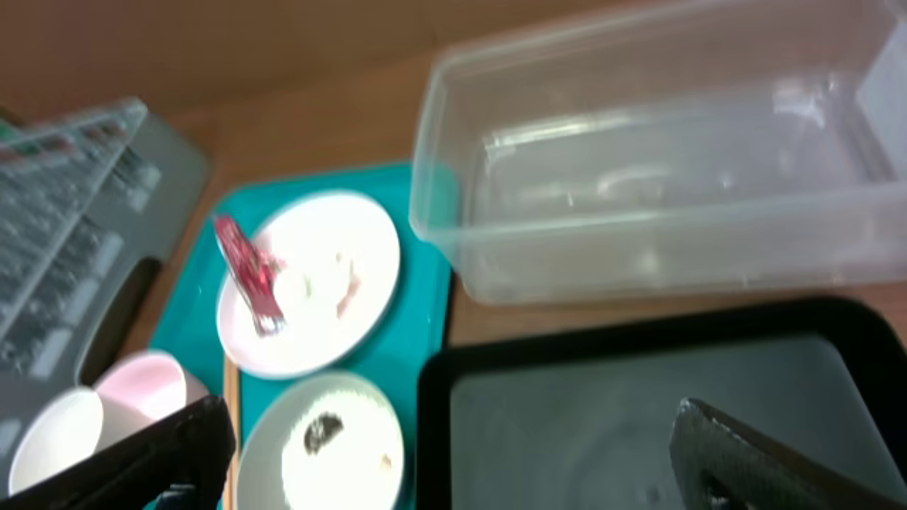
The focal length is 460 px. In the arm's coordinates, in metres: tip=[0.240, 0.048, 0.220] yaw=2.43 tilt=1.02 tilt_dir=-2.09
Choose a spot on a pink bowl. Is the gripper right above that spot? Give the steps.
Pink bowl: at (146, 383)
Going straight down, the gripper lands at: (561, 499)
Gap right in the image ≈ -0.350 m
Gap up in the image ≈ 0.095 m
Image right, in the arm's axes = (cos(yaw), sin(yaw)) = (cos(2.43), sin(2.43)) = (-0.757, 0.653)
Image up, in the arm's axes = (-sin(yaw), cos(yaw)) = (-0.653, -0.757)
Move = gap right * image right + gap up * image up = -0.350 * (-0.757, 0.653) + 0.095 * (-0.653, -0.757) = (0.203, -0.300) m
Target = tip + move = (0.240, 0.048) + (0.203, -0.300) = (0.443, -0.252) m
Distance to move = sqrt(0.203^2 + (-0.300)^2) = 0.362 m
Lined up (within 0.02 m)? 0.362 >= 0.02, so no
